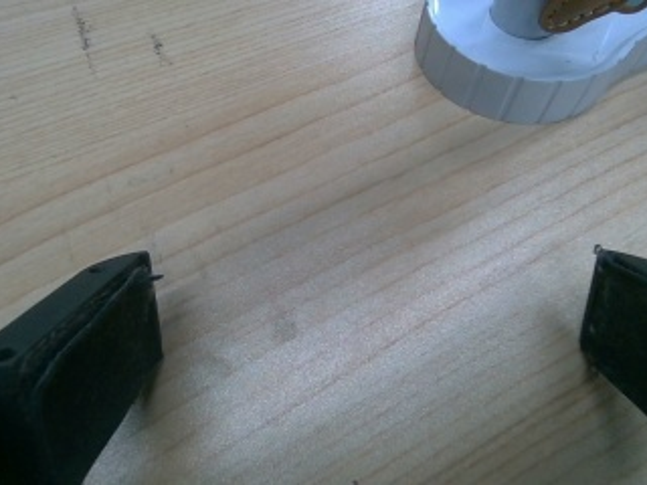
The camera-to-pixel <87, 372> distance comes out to 2.5 inches.
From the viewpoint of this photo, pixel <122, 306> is 2.8 inches away.
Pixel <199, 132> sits 4.8 inches from the camera.
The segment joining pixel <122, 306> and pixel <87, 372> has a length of 0.5 inches.
